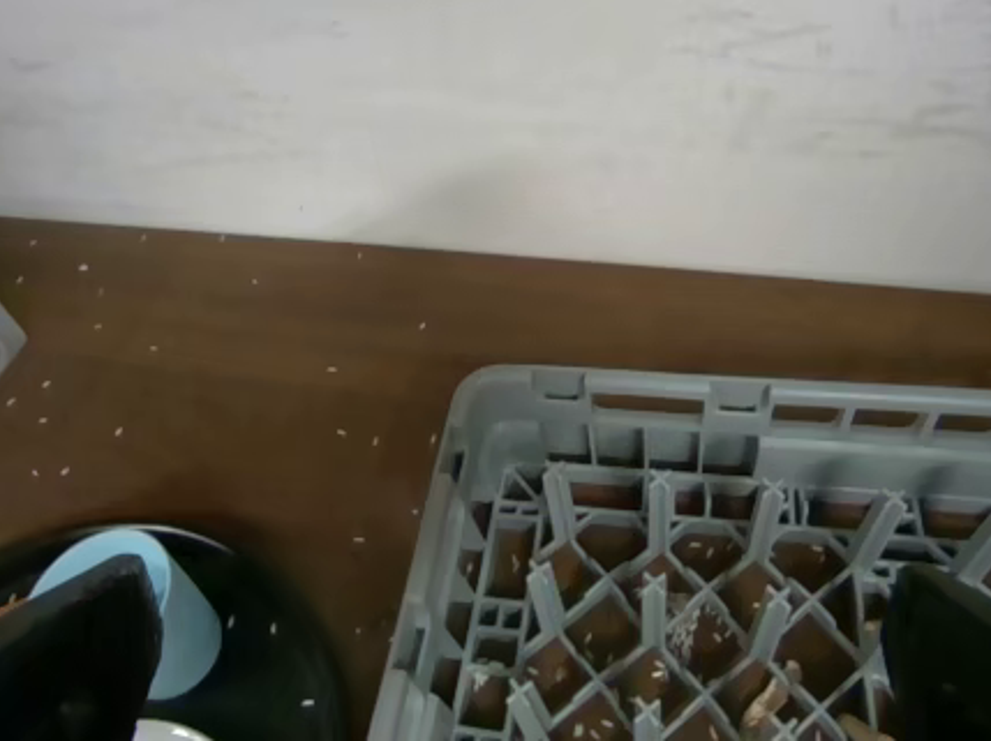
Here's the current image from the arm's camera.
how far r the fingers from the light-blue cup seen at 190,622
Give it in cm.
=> 37.5 centimetres.
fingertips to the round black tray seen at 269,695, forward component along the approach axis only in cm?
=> 21.9 centimetres.
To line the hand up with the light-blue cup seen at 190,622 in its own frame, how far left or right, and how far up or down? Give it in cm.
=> Left 17.5 centimetres, then down 24.3 centimetres.
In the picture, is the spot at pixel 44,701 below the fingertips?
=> Yes.
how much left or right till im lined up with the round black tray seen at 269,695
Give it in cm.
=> Left 13.6 centimetres.
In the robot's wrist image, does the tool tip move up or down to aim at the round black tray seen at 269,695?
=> Down.
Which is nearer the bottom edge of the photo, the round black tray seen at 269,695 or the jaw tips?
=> The round black tray seen at 269,695.
